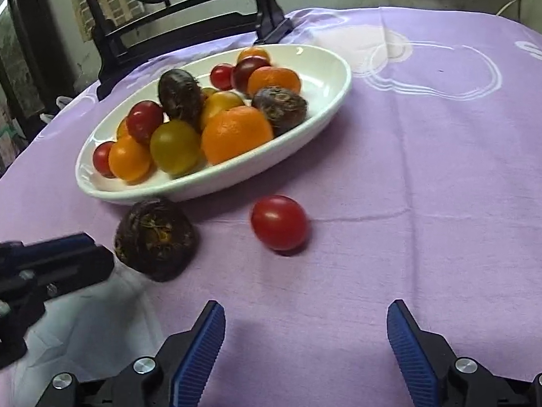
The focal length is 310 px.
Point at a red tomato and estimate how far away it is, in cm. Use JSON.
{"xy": [279, 222], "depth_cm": 14.7}
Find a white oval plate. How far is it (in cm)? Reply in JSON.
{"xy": [325, 74], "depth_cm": 25.2}
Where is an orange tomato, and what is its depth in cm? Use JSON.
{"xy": [265, 76], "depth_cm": 22.4}
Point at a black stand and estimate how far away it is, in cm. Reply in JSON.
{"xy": [271, 25], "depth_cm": 37.8}
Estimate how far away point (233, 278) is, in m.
0.156
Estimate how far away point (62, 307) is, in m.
0.158
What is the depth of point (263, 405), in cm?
11.2
